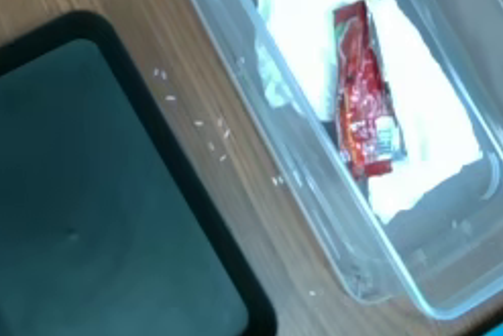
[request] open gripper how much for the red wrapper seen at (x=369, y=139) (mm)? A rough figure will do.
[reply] 39
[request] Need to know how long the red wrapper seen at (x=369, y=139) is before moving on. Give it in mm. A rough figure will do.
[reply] 128
